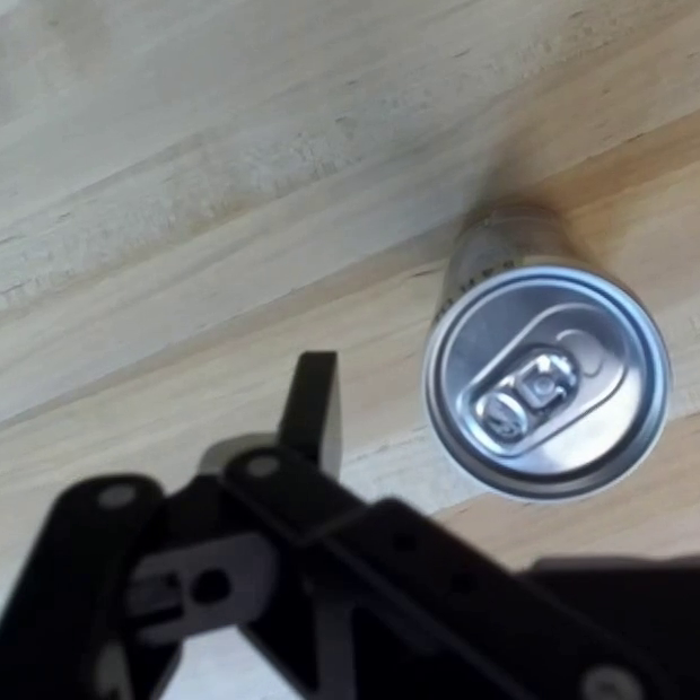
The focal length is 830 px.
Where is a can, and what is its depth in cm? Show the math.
Pixel: (545, 359)
Endpoints: (447, 451), (617, 282)
Span in pixels = sqrt((617 - 447)^2 + (451 - 282)^2) = 240 px
True span ≈ 5.5 cm
Depth = focal length * true span / span in pixels = 830 * 5.5 / 240 = 19.0 cm
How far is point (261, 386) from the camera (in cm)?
32.3
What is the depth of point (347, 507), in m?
0.10
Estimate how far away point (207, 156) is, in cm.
30.8
